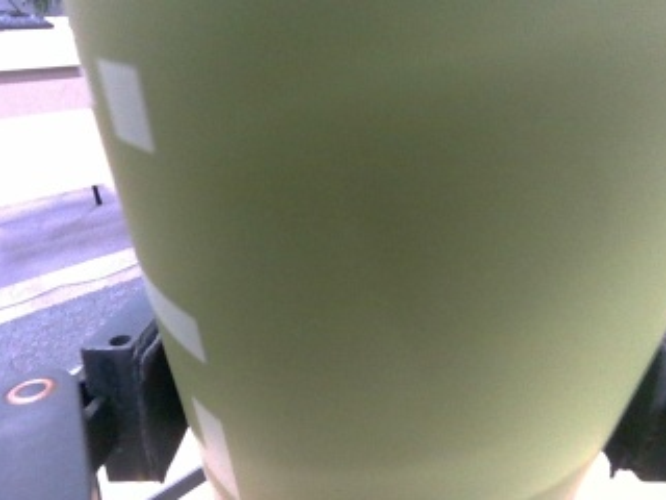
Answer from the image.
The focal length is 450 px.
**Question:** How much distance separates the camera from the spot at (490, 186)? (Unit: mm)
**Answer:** about 37 mm

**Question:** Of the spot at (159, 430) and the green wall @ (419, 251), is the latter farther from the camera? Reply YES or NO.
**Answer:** NO

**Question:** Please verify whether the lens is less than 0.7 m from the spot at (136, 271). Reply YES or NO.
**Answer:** NO

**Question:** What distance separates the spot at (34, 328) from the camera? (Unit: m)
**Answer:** about 1.382 m

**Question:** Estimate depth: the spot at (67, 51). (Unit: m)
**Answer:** about 1.268 m

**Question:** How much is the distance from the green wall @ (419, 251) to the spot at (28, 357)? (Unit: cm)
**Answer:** about 154.1 cm

